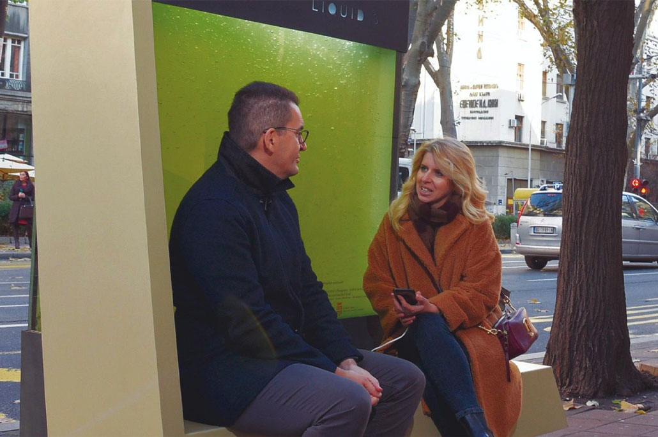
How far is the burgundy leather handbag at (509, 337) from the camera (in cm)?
392.2
